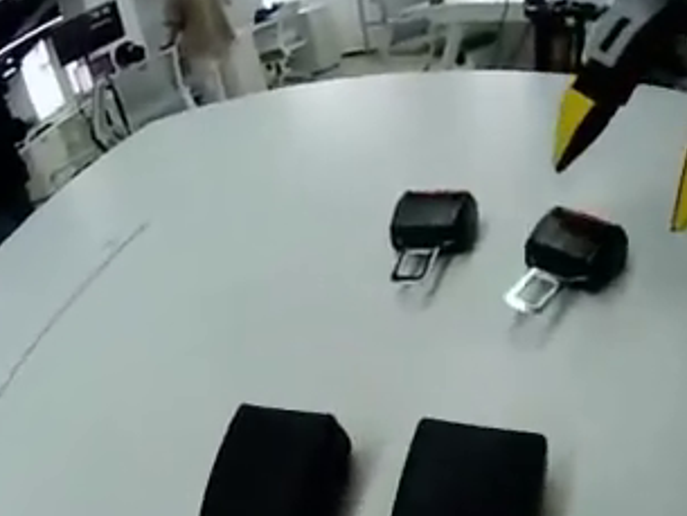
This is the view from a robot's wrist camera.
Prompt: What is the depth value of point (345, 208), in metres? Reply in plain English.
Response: Close to 0.386 m.

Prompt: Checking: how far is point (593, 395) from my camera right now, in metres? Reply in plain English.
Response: Roughly 0.193 m from the viewpoint.

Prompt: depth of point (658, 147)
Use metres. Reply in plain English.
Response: Estimated at 0.372 m.

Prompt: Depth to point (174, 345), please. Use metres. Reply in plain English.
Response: Maybe 0.311 m.

